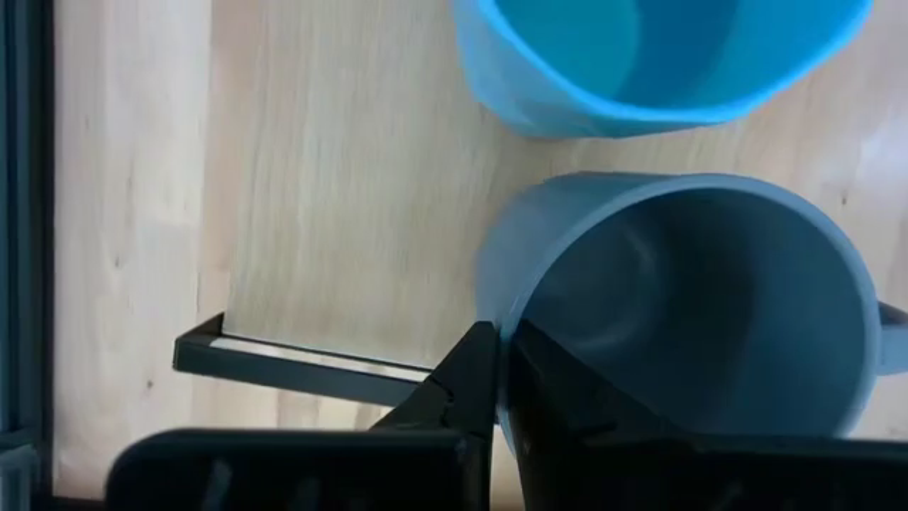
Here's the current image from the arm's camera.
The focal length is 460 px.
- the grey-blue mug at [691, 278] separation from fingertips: 8.4 centimeters
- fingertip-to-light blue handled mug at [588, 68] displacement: right by 3.9 centimeters; up by 6.5 centimeters; forward by 9.3 centimeters
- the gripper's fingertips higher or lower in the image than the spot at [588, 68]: lower
